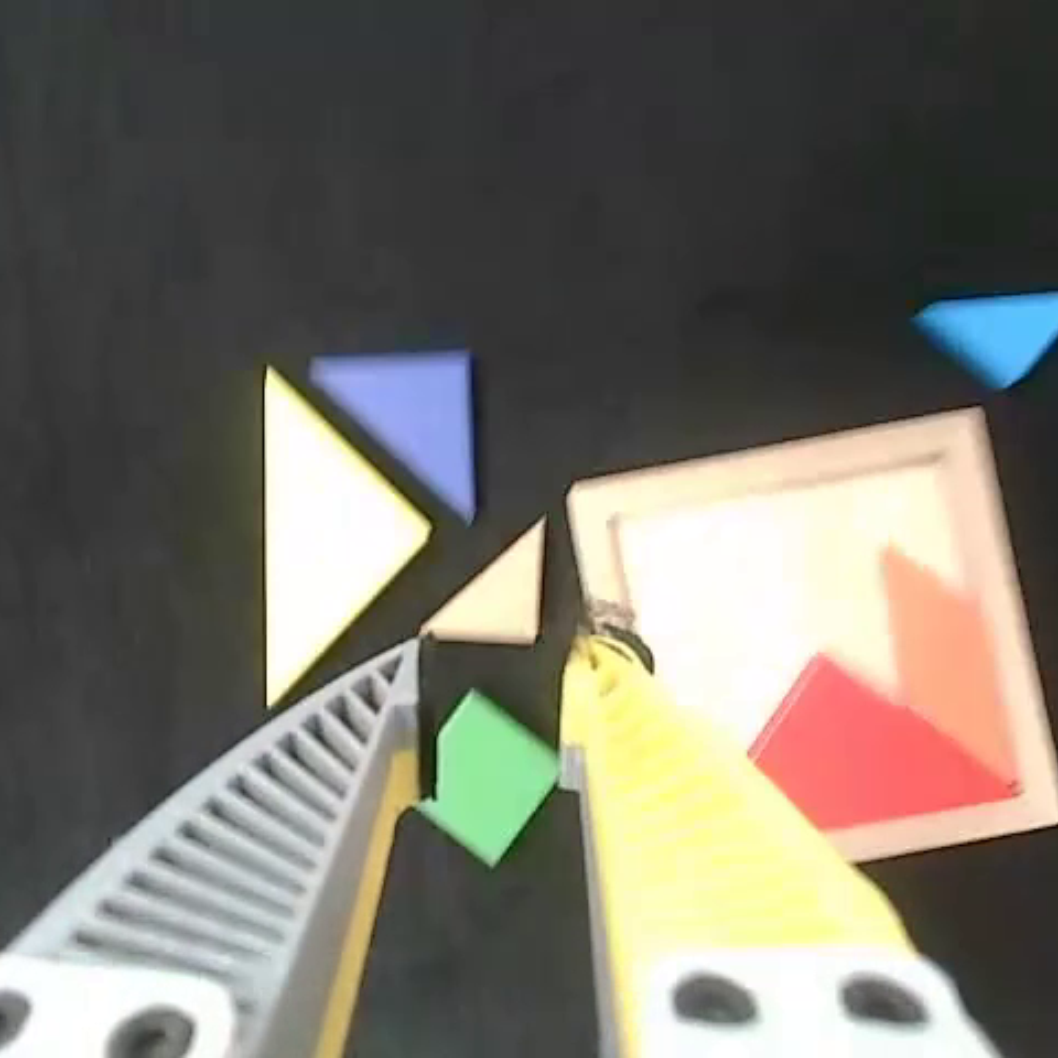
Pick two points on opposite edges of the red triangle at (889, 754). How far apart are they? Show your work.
Real size ≈ 4.0 cm
Opposite edges: (835, 830), (919, 714)
Size in the image = sqrt((919 - 835)^2 + (830 - 714)^2) = 143 px
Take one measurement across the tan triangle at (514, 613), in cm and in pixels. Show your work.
Real size ≈ 2.5 cm
Opposite edges: (480, 574), (537, 638)
Size in the image = sqrt((537 - 480)^2 + (638 - 574)^2) = 86 px
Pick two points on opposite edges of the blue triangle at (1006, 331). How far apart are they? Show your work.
Real size ≈ 2.6 cm
Opposite edges: (1004, 297), (1011, 387)
Size in the image = sqrt((1011 - 1004)^2 + (387 - 297)^2) = 90 px
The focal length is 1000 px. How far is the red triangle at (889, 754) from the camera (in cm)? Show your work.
Distance from the camera = focal length * real size / size in the image = 1000 * 4.0 / 143 = 28.0 cm
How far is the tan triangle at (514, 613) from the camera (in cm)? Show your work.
Distance from the camera = focal length * real size / size in the image = 1000 * 2.5 / 86 = 29.1 cm
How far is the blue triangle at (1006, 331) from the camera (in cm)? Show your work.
Distance from the camera = focal length * real size / size in the image = 1000 * 2.6 / 90 = 28.9 cm
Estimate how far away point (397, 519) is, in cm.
29.4
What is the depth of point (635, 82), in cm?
30.7
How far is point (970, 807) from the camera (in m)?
0.285
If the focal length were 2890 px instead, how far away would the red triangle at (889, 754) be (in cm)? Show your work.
Distance from the camera = focal length * real size / size in the image = 2890 * 4.0 / 143 = 80.8 cm
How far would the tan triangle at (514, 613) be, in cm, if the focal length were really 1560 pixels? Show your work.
Distance from the camera = focal length * real size / size in the image = 1560 * 2.5 / 86 = 45.3 cm
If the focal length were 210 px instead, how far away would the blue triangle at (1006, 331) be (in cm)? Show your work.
Distance from the camera = focal length * real size / size in the image = 210 * 2.6 / 90 = 6.1 cm
